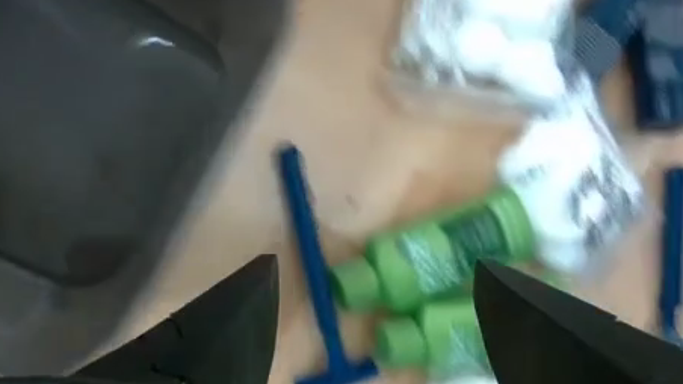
Could you estimate how far the green bottles seen at (443,256) is from the camera in mm? Tell me briefly.
Maybe 221 millimeters.

How far away from the viewer does the spot at pixel (600,380) sit in mm? Answer in a sentence.
The spot at pixel (600,380) sits about 65 millimeters away.

At what distance from the camera does the spot at pixel (304,109) appear in mm? Tell me briefly.
Roughly 229 millimeters from the viewpoint.

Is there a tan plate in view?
no

